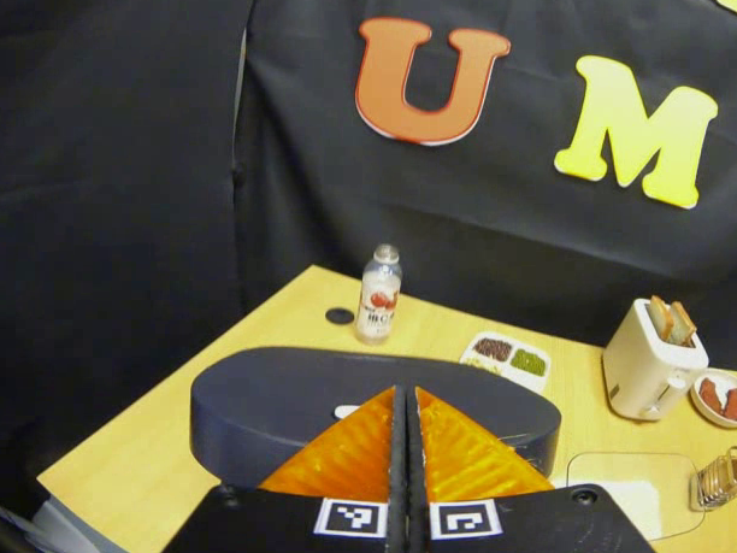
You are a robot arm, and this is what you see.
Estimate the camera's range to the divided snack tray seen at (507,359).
59.9 cm
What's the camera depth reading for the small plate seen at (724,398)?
46.2 cm
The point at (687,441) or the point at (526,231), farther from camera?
The point at (526,231)
